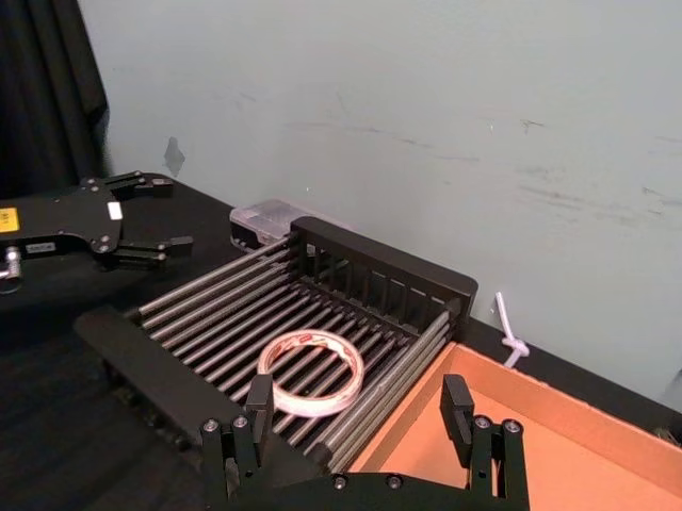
The estimated depth of the white tape at (311, 372) from the camera is 0.377 meters.
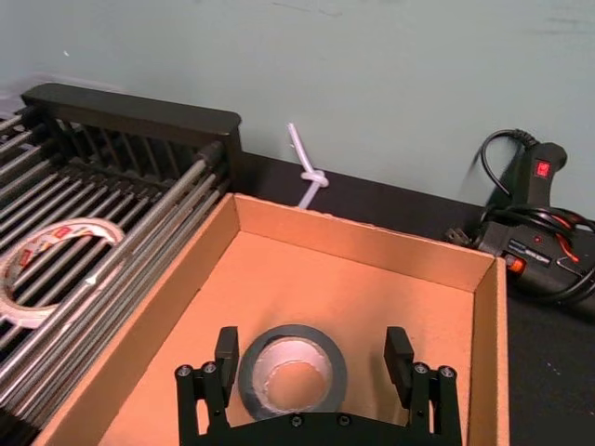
The estimated depth of the spot at pixel (442, 51) from the camera is 0.266 meters.
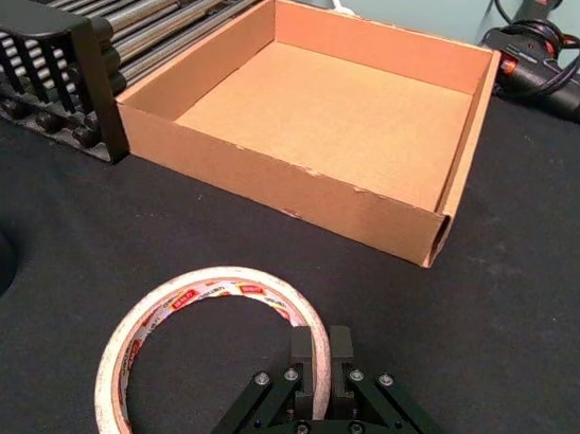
The estimated depth of the flat white tape roll at (210, 358) from the camera is 0.181 meters.
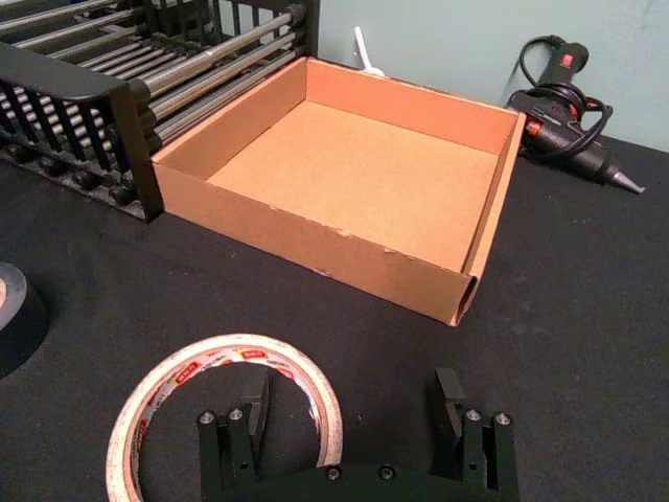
The estimated depth of the spot at pixel (331, 321) from the camera is 0.219 meters.
